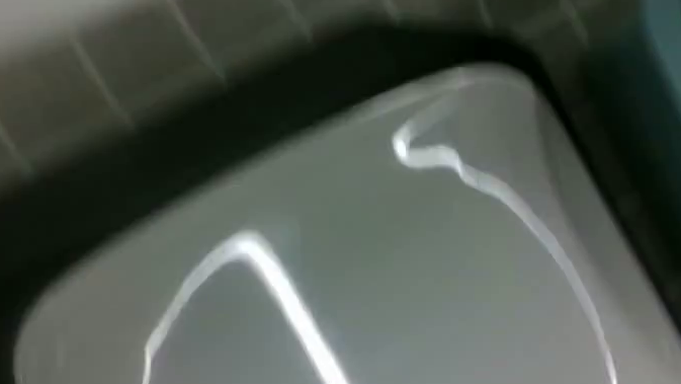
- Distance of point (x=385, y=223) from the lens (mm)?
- Roughly 360 millimeters
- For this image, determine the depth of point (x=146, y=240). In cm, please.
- Roughly 32.8 centimeters
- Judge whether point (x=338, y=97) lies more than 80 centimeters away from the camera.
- No
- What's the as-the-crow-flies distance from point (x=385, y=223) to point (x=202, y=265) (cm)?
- Roughly 7.4 centimeters
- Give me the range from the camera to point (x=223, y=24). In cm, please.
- Roughly 34.7 centimeters
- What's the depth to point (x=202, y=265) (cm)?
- Roughly 33.6 centimeters
